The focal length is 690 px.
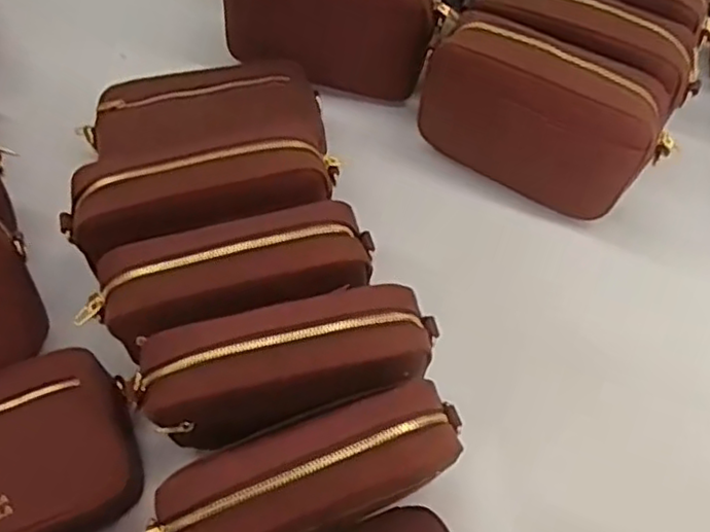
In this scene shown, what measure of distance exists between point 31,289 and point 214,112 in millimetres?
201

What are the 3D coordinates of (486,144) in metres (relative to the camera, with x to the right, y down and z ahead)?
(0.114, -0.105, 0.626)

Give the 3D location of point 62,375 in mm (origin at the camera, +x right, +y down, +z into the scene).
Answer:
(-210, 78, 484)

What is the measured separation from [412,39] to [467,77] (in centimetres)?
7.0

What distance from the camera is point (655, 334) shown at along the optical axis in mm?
610

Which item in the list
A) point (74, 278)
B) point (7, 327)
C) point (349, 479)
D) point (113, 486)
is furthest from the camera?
point (74, 278)

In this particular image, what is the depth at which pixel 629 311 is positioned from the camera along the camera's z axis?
0.62 meters

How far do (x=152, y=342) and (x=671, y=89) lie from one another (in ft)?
1.44

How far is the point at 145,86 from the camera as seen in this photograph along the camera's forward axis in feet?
2.04

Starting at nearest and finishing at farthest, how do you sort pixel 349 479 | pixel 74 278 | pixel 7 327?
pixel 349 479 < pixel 7 327 < pixel 74 278

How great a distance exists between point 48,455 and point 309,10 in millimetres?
438

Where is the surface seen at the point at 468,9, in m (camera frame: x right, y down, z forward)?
(0.096, -0.217, 0.616)

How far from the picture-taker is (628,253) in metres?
0.63

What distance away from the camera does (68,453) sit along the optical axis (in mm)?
459

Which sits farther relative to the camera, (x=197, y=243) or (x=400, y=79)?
(x=400, y=79)

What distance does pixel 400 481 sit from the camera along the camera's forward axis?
1.402 feet

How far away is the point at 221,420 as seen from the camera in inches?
17.79

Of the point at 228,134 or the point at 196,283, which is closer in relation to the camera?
the point at 196,283

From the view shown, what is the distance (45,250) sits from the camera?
23.83 inches

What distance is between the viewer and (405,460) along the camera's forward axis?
0.42 m

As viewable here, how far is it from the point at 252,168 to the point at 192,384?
169 millimetres

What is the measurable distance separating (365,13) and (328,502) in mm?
426

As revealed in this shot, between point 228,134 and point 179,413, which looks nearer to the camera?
point 179,413
